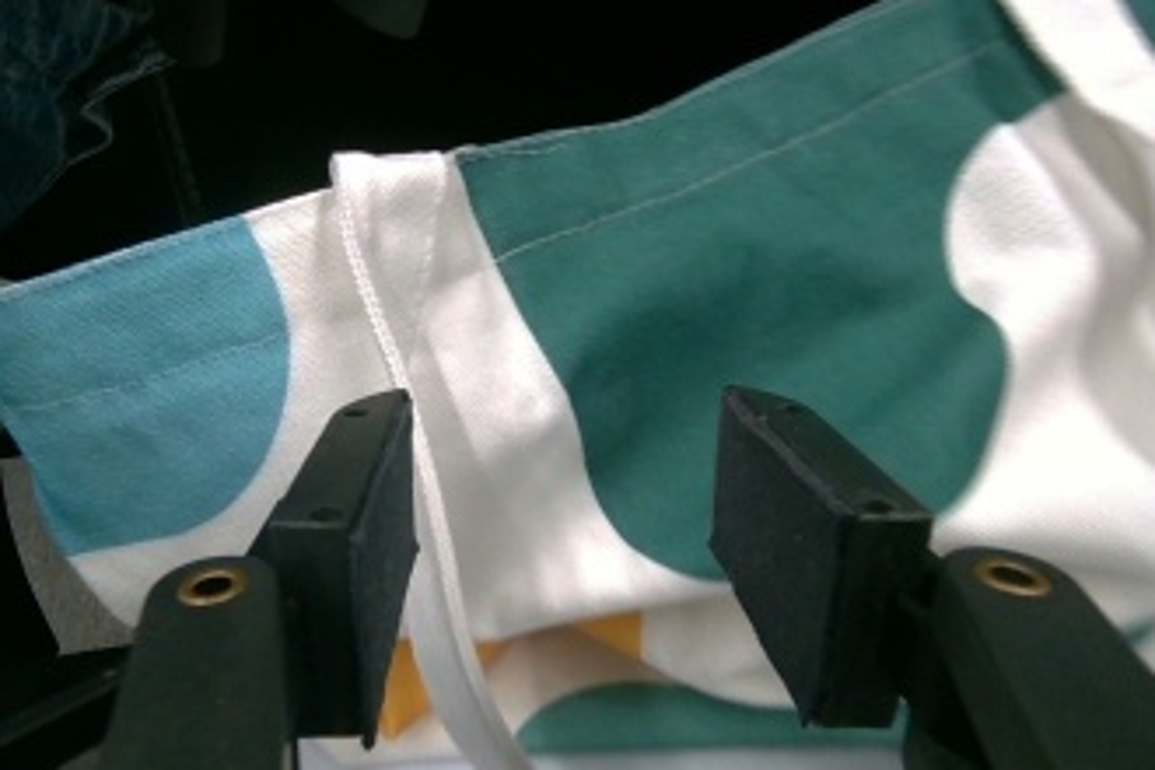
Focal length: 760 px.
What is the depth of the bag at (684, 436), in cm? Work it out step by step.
True span: about 15.9 cm
Edge pixels: (593, 128), (775, 742)
Span in the image = sqrt((775 - 593)^2 + (742 - 128)^2) = 640 px
Distance from the camera = focal length * true span / span in the image = 760 * 15.9 / 640 = 18.9 cm
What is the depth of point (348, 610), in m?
0.07
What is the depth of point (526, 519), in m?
0.17
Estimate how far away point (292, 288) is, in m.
0.15
